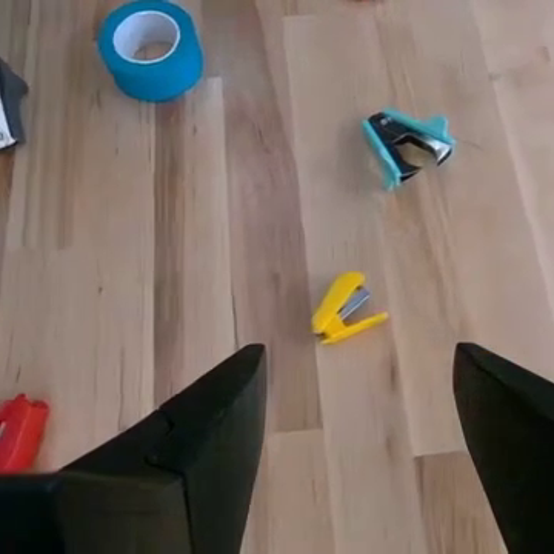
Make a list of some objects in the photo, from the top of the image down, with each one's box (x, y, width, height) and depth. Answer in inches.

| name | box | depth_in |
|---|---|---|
| light blue tape roll | [98, 0, 105, 102] | 12.6 |
| teal staple remover | [362, 109, 94, 82] | 12.0 |
| yellow mini stapler | [312, 271, 77, 74] | 10.5 |

